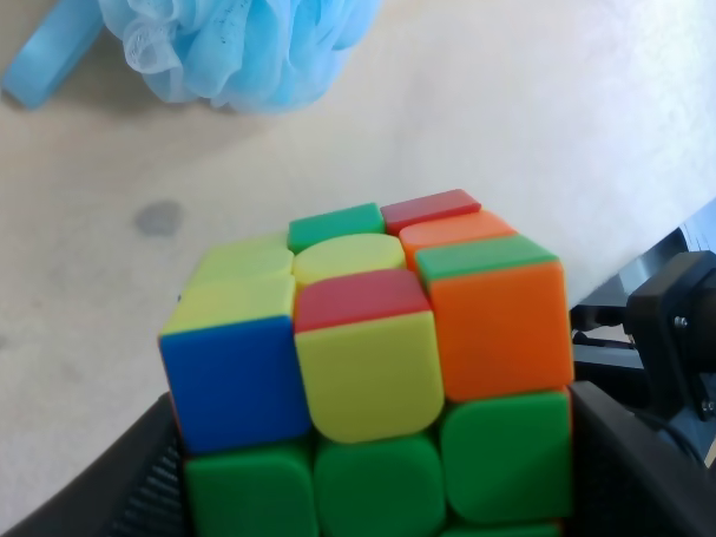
Q1. How far back from the lens is the spot at pixel (467, 61), in cm? Digits only.
A1. 48.4

Q2. Distance, the spot at pixel (79, 111) to the cube seen at (363, 341), in cm? Digits only.
A2. 29.0

Q3. Of the spot at pixel (79, 111) and the cube seen at (363, 341), which one is farther from the camera?
A3. spot at pixel (79, 111)

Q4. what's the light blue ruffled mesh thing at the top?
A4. It looks like a bath pouf, or shower loofah.

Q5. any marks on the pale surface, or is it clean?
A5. It has a grey spot and some fainter smudges on it.

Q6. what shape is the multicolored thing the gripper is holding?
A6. It's a cube made of smaller blocks, with the top layer partly turned.

Q7. When you look at this picture and think about how far things are from the camera, which would you say is nearer, the spot at pixel (166, 346) or the spot at pixel (132, 342)?
A7. spot at pixel (166, 346)

